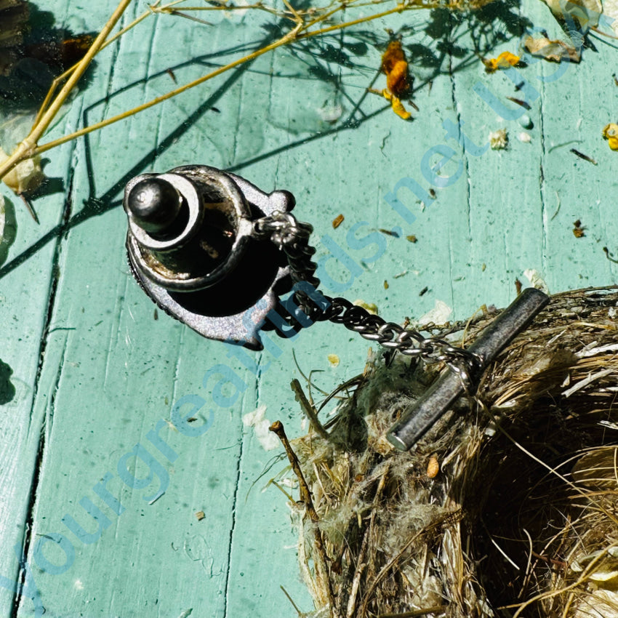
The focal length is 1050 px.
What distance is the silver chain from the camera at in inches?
3.5
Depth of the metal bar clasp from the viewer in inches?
3.5
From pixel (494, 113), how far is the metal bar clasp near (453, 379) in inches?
1.8
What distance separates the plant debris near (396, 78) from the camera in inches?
4.8
